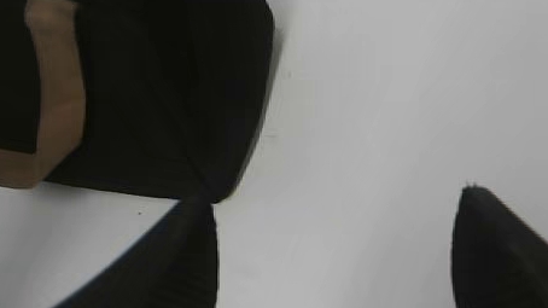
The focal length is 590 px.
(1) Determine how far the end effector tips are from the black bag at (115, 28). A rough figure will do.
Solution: The gap between the jaw tips and the black bag at (115, 28) is about 0.24 m.
